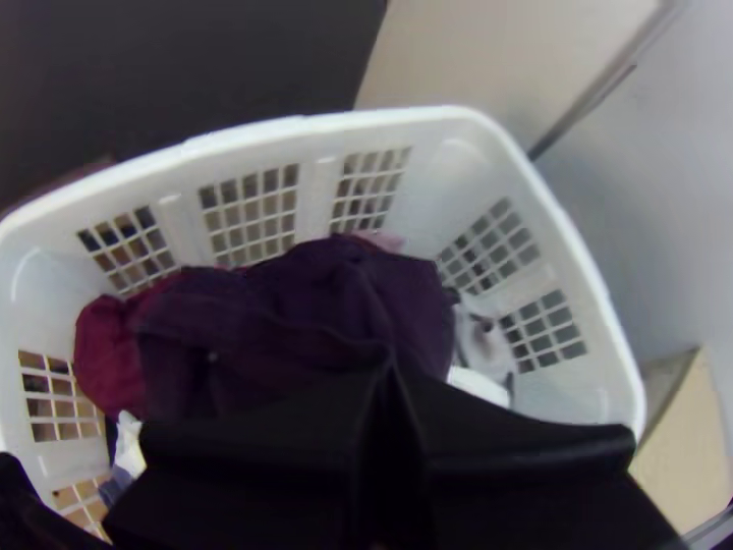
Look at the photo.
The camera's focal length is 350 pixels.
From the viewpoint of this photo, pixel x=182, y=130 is 0.856 meters away.
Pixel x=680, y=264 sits 0.352 meters from the camera.
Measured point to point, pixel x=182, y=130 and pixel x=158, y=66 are 0.260 meters apart.
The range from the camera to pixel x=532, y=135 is 0.531 meters.
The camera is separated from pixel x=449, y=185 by 0.423 meters.
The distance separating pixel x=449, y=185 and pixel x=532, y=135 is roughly 0.252 meters.
